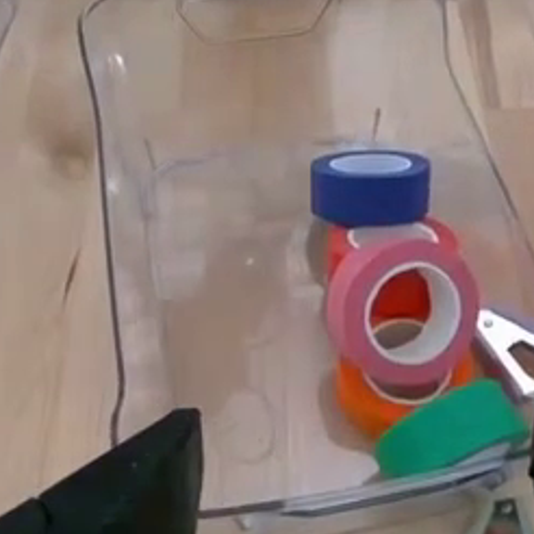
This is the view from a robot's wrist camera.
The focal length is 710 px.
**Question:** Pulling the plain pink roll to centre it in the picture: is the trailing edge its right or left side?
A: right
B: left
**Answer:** A

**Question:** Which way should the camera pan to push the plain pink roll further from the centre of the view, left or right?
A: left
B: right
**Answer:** A

